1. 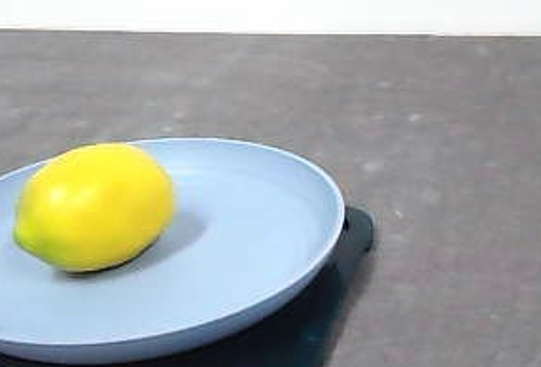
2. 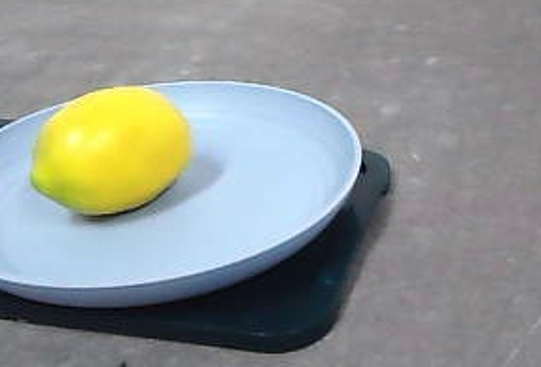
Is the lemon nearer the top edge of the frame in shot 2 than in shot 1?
yes
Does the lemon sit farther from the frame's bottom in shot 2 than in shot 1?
yes
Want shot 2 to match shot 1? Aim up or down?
up
